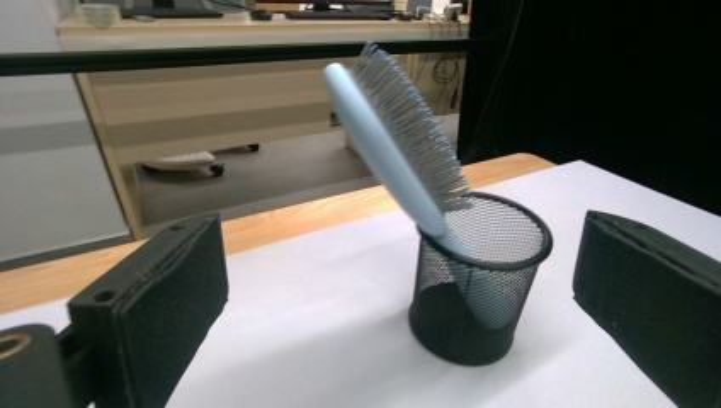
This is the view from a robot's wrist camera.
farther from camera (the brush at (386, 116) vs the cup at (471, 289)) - the cup
